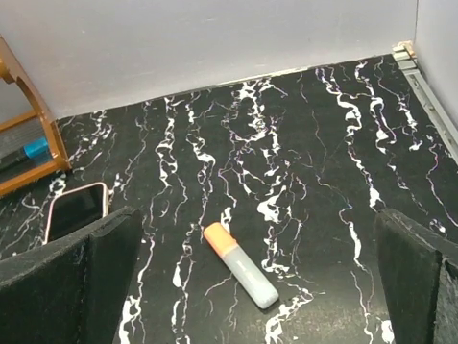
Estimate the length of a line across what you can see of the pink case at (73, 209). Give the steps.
Physical span ≈ 8.6 cm
Endpoints: (47, 222), (109, 192)
Apparent span = √((109 - 47)² + (222 - 192)²) = 69 px
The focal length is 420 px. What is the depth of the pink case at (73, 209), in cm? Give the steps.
Distance from the camera = focal length · physical span / apparent span = 420 · 8.6 / 69 = 52.3 cm
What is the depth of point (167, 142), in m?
0.62
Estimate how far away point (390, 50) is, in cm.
72.7
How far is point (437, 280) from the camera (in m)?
0.09
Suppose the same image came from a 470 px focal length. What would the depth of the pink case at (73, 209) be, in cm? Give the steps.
Distance from the camera = focal length · physical span / apparent span = 470 · 8.6 / 69 = 58.6 cm
